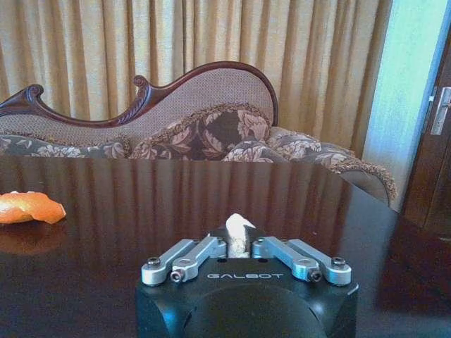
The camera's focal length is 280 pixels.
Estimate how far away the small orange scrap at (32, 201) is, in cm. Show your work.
Real size ≈ 2.5 cm
Endpoints: (32, 219), (33, 191)
Size in the image = √((33 − 32)² + (219 − 191)²) = 28 px
Depth = focal length × real size ÷ size in the image = 280 × 2.5 ÷ 28 = 25.0 cm
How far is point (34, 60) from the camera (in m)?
1.901
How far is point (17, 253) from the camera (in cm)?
21.1
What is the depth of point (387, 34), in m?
1.731
